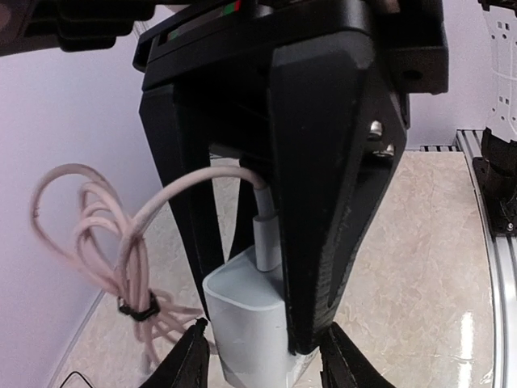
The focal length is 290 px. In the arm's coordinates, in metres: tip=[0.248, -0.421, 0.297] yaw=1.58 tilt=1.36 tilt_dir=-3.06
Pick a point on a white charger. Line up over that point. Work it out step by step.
White charger: at (246, 322)
Spot straight below the gripper: (262, 335)
Gap right in the image ≈ 0.005 m, after correcting for the viewing angle (in raw pixels, the point is left of the landing spot)
Gap up in the image ≈ -0.009 m, after correcting for the viewing angle (in raw pixels, the point is above the landing spot)
Image right, in the arm's axes = (cos(yaw), sin(yaw)) = (cos(1.58), sin(1.58)) = (-0.009, 1.000)
Image up, in the arm's axes = (-sin(yaw), cos(yaw)) = (-1.000, -0.009)
Move = gap right · image right + gap up · image up = 0.005 · (-0.009, 1.000) + (-0.009) · (-1.000, -0.009) = (0.009, 0.005) m
New position = tip + move = (0.248, -0.421) + (0.009, 0.005) = (0.257, -0.416) m
Length of the move = √(0.009² + 0.005²) = 0.010 m
Already lined up (within 0.02 m)? 0.010 < 0.02, so yes
